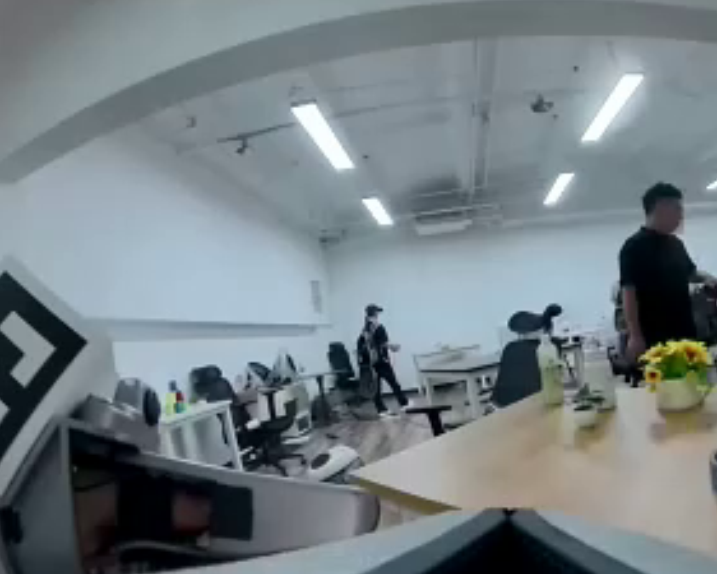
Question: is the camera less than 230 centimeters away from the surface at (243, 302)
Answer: no

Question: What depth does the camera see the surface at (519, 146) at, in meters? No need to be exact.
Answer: 4.56 meters

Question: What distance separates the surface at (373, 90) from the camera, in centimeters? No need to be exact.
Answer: 354 centimeters

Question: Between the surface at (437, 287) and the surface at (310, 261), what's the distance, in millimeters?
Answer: 2180 millimeters

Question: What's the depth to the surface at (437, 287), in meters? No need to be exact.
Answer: 5.60 meters

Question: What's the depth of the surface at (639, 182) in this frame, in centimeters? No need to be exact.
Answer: 471 centimeters

